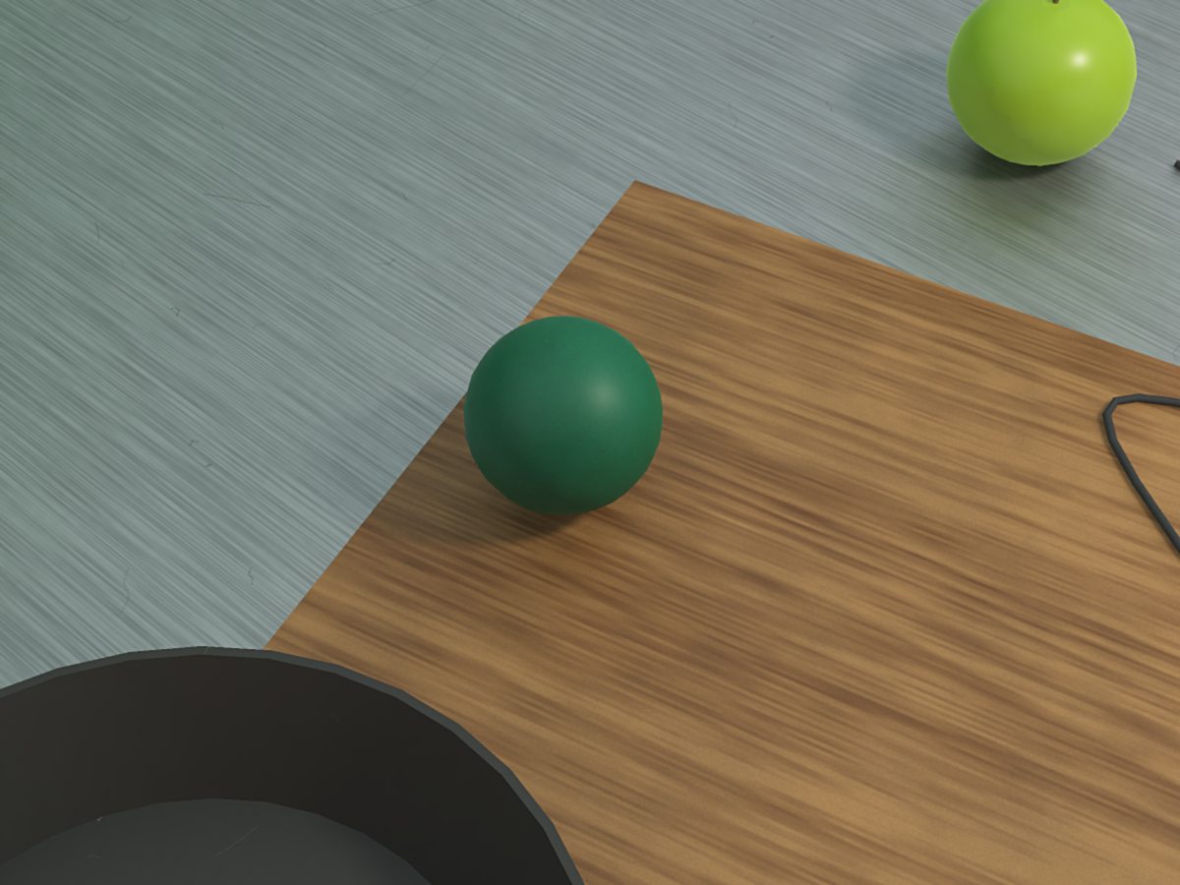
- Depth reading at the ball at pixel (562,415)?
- 57.6 cm.
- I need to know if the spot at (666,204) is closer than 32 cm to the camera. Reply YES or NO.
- NO.
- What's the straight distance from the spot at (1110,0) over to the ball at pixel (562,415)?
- 39.2 cm.
